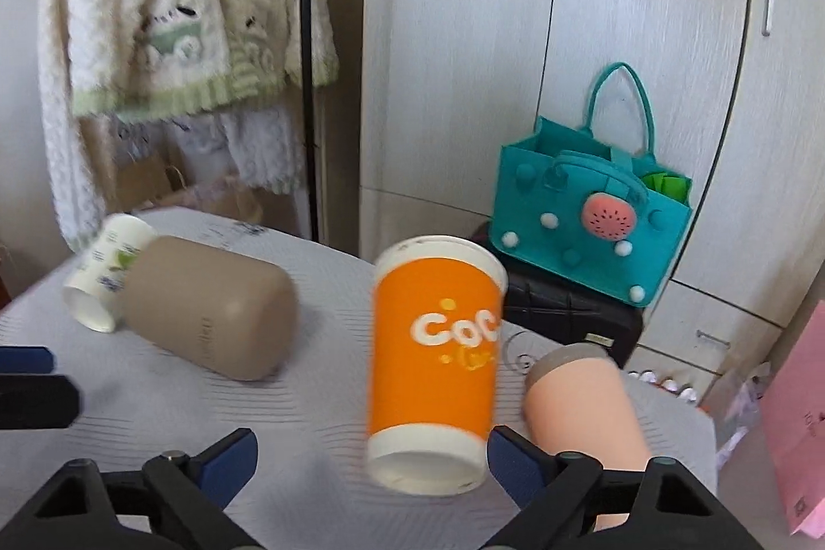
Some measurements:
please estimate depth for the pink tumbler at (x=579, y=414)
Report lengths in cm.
19.9 cm

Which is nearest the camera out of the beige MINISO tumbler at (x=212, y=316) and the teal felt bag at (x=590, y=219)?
the beige MINISO tumbler

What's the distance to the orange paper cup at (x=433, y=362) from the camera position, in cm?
20.4 cm

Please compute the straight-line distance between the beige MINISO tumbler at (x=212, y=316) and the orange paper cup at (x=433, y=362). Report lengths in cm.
12.3 cm

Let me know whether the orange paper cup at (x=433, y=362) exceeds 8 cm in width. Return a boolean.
false

